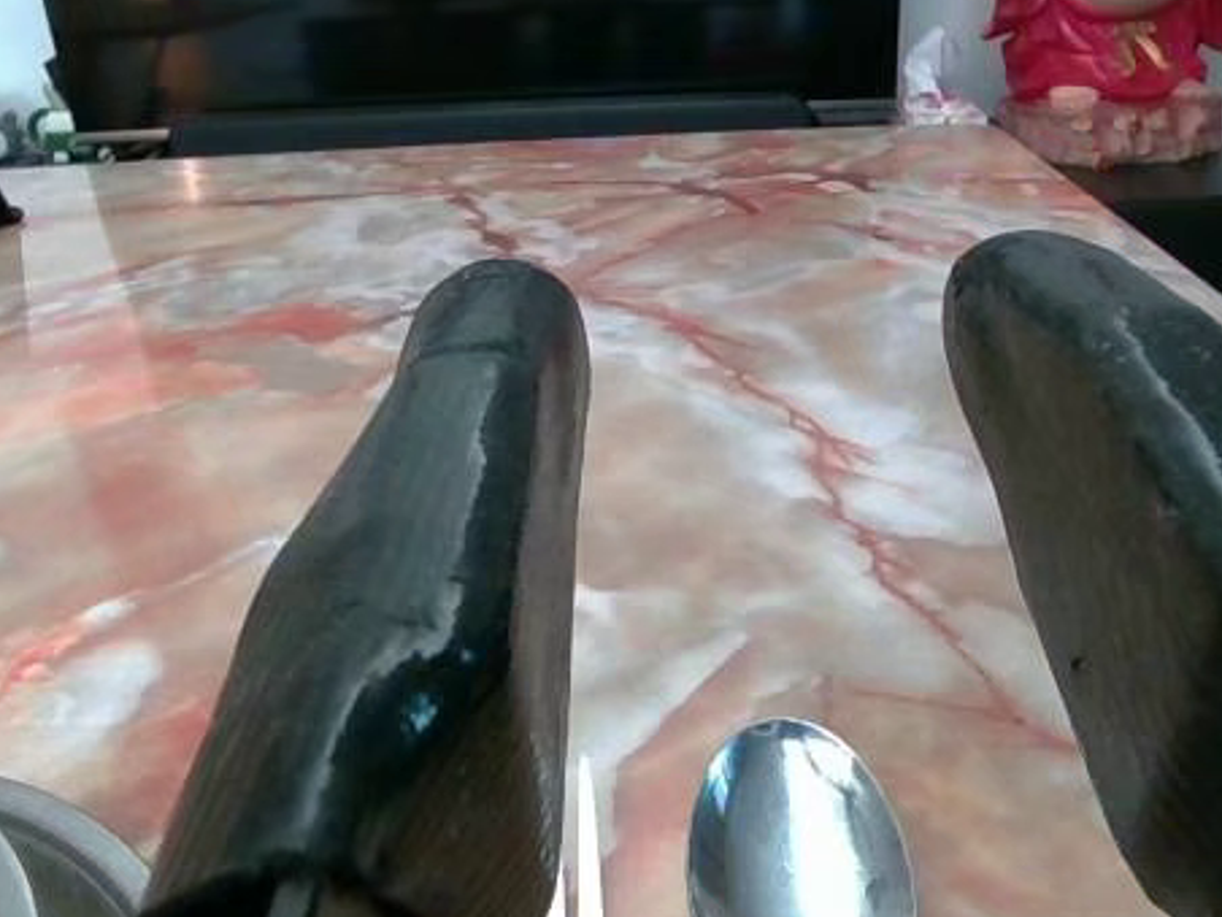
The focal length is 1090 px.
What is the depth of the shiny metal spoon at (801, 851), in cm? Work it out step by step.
True span ≈ 4.1 cm
Edges: (688, 879), (898, 827)
Span in pixels = √((898 − 688)² + (879 − 827)²) = 216 px
Depth = focal length × true span ÷ span in pixels = 1090 × 4.1 ÷ 216 = 20.7 cm
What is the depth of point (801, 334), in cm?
46.1
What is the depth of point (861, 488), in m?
0.34
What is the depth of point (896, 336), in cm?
45.4
